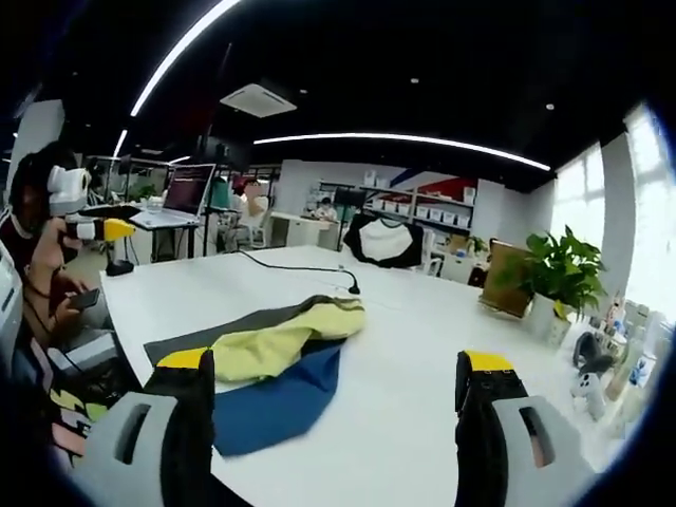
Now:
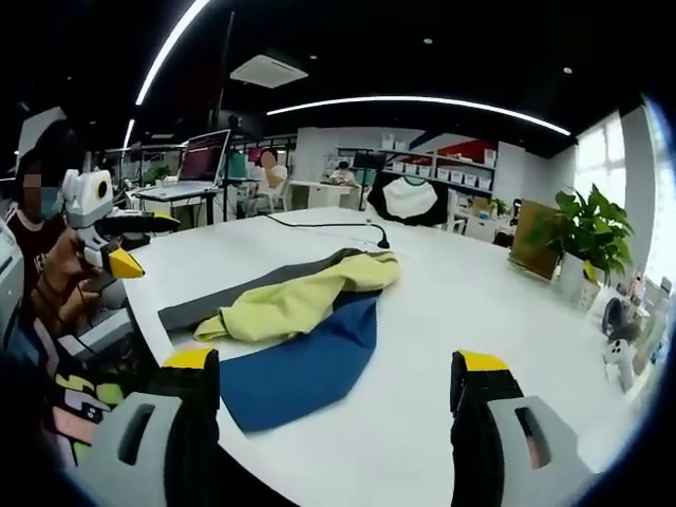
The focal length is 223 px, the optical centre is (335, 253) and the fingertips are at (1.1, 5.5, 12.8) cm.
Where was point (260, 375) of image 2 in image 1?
[235, 409]
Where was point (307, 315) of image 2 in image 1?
[276, 361]
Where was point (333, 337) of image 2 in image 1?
[298, 381]
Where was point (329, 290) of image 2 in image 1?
[295, 340]
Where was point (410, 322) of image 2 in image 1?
[371, 369]
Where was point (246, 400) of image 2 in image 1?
[224, 430]
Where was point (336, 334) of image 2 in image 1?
[301, 379]
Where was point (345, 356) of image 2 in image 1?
[309, 398]
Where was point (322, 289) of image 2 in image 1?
[290, 339]
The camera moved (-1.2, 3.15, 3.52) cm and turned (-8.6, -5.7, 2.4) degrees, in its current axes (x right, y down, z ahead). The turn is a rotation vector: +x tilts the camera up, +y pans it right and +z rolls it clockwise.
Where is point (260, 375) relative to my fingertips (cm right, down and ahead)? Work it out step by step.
Match in image 1: (235, 409)
Lens distortion: too large to triangulate
Estimated depth ≈ 18.5 cm
Right of the camera ≈ -7.2 cm
Down from the camera ≈ 11.9 cm
From the fingertips = (right, down, depth) - fingertips = (-7.2, 11.9, 18.5) - (1.1, 5.5, 12.8) = (-8.3, 6.4, 5.7) cm
Is that point where the fingertips would close? no
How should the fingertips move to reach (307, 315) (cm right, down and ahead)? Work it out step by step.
Match in image 1: (276, 361)
Lens distortion: too large to triangulate
Estimated depth ≈ 25.9 cm
Right of the camera ≈ -3.3 cm
Down from the camera ≈ 7.5 cm
From the fingertips = (right, down, depth) - fingertips = (-3.3, 7.5, 25.9) - (1.1, 5.5, 12.8) = (-4.4, 2.0, 13.1) cm
Is that point where the fingertips would close? no
